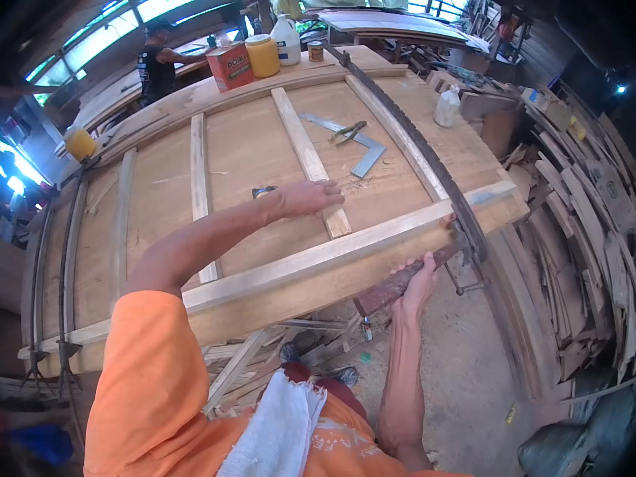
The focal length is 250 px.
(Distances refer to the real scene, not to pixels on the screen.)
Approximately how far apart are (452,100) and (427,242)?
1.666 feet

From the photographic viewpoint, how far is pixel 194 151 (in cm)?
62.5

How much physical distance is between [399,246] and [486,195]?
31.5 centimetres

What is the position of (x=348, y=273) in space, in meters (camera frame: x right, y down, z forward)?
(0.066, 0.074, 0.518)

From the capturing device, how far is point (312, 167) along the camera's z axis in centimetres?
58.8

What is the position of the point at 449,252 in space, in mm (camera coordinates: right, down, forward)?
(287, 26, 476)

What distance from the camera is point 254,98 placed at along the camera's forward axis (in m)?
0.79

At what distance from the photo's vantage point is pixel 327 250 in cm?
48.9

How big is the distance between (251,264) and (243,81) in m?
0.97

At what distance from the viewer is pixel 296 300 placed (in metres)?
0.50

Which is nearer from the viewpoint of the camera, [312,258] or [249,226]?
[249,226]

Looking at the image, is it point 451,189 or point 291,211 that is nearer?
point 291,211

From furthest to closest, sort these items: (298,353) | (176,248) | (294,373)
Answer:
1. (298,353)
2. (294,373)
3. (176,248)

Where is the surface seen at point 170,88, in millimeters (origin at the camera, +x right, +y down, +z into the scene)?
(-1359, -1453, 1679)

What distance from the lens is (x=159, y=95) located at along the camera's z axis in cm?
154.2

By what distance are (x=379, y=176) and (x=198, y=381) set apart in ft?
1.97

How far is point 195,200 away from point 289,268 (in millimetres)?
305

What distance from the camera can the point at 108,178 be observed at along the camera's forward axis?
65.9 centimetres

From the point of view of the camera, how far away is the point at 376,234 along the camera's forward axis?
0.50m

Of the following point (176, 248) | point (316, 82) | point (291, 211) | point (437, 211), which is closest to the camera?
point (176, 248)

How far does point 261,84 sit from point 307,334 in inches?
54.09

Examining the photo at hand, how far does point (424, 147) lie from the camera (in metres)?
0.59

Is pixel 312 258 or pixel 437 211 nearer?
pixel 312 258
